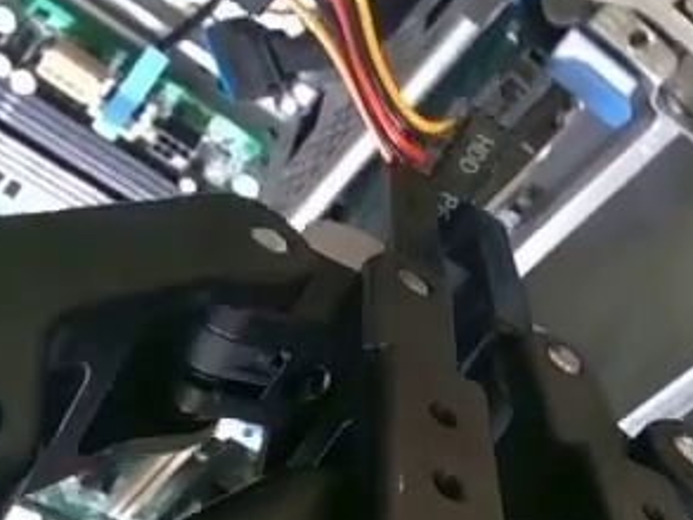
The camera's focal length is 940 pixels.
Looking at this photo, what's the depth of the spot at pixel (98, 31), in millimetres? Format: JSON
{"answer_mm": 322}
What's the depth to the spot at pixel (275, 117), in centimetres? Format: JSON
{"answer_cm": 34.1}
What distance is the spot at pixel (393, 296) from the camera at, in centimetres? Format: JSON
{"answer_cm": 11.1}
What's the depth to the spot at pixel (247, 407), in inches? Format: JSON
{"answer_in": 4.4}
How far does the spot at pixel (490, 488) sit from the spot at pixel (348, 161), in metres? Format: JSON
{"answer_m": 0.111}
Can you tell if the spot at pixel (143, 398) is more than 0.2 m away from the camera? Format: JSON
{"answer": false}
